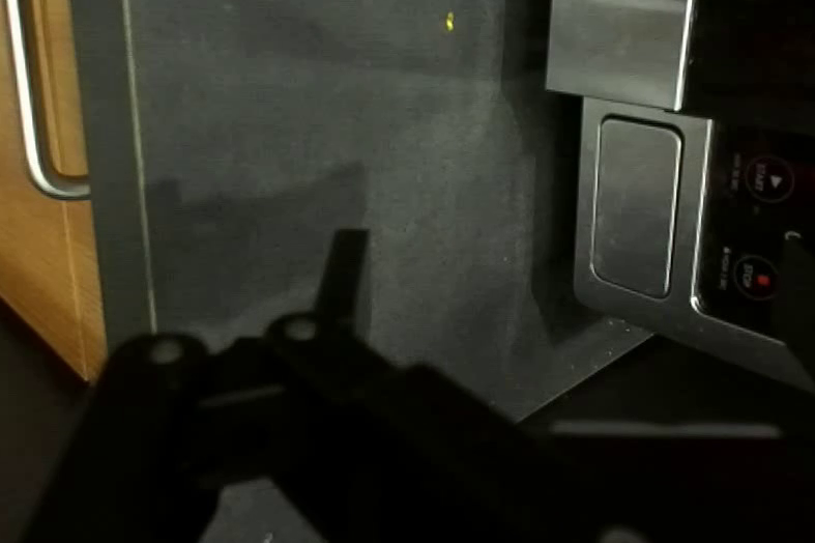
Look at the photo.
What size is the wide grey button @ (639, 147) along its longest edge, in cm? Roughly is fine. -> 7 cm
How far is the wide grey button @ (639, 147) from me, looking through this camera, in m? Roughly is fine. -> 0.28 m
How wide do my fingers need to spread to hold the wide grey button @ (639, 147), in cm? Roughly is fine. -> 3 cm
